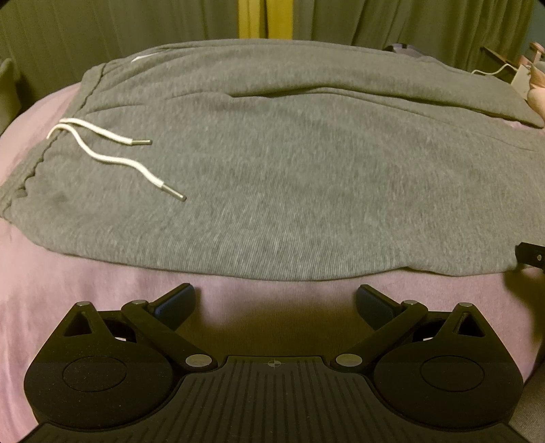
Operator: Find a pink bed. Give the pixel, then the depth in m.
Robot: (85,279), 0.16 m
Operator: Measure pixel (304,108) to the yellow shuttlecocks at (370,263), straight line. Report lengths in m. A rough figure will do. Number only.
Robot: can't see any yellow shuttlecocks
